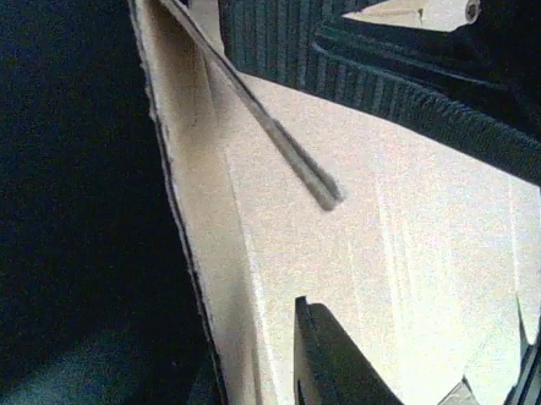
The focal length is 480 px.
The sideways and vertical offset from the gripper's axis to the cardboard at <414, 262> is 6.1 cm to the right and 5.2 cm down.
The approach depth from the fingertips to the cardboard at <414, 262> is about 8.9 cm.
